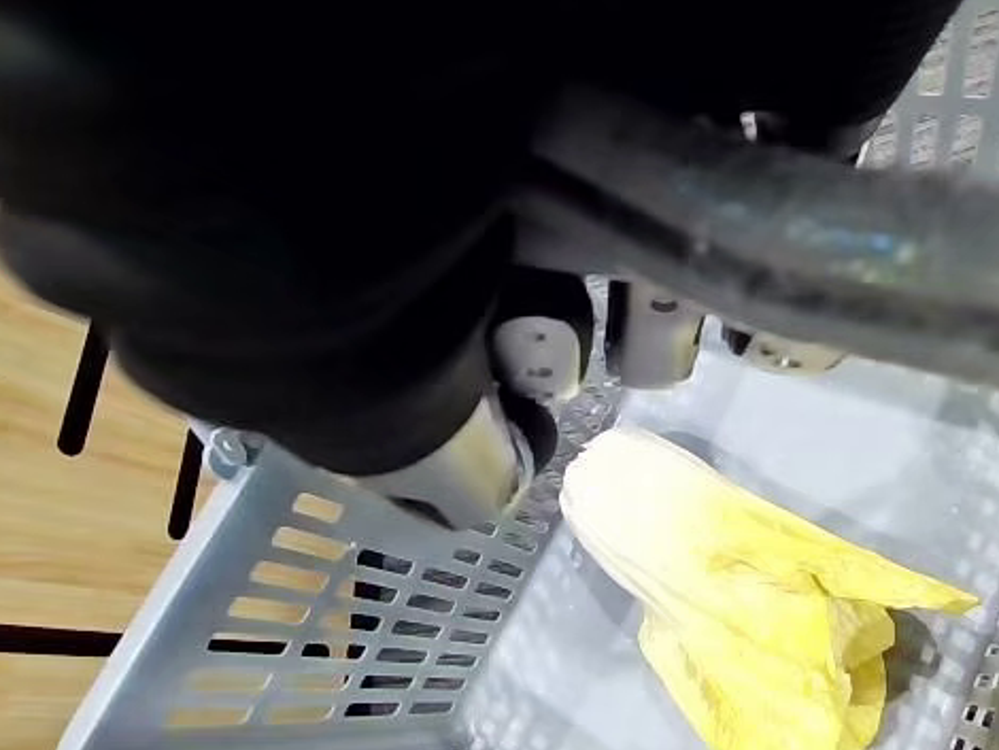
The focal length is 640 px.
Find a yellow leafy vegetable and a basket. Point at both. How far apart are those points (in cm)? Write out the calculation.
Yellow leafy vegetable: pixel (730, 581), depth ≈ 28.8 cm
Basket: pixel (351, 697), depth ≈ 29.2 cm
Difference in the image plane ≈ 18.0 cm
Depth difference = 29.2 - 28.8 = 0.4 cm
Distance = √(difference in the image plane² + depth difference²) = √(18.0² + 0.4²) = 18.0 cm
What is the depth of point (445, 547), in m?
0.298
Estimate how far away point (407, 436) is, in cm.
7.3
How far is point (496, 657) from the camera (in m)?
0.353
